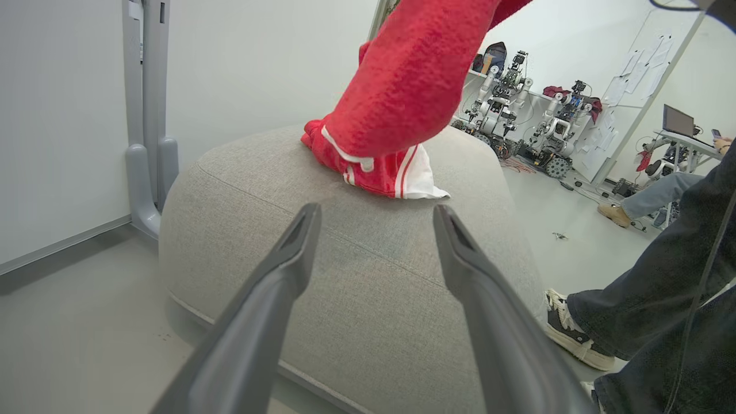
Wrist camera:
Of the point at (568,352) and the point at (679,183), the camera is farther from the point at (679,183).
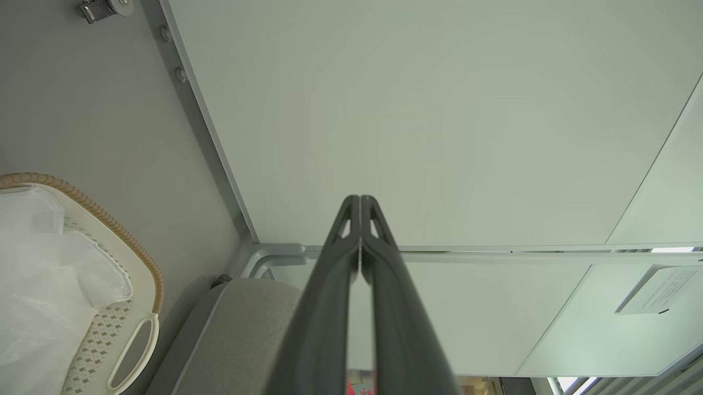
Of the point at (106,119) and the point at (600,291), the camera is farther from the point at (600,291).
